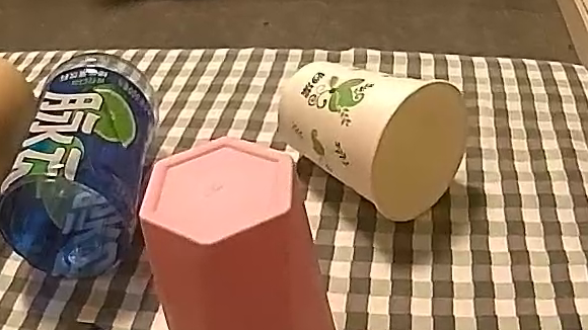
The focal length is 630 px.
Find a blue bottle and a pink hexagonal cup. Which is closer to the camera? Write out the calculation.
Blue bottle: at (71, 193), depth ≈ 25.3 cm
Pink hexagonal cup: at (240, 284), depth ≈ 18.7 cm
Compare the depths: 18.7 < 25.3
Closer: pink hexagonal cup
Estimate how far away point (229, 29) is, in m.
1.665
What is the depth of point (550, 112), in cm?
39.2
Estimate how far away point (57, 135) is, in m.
0.270
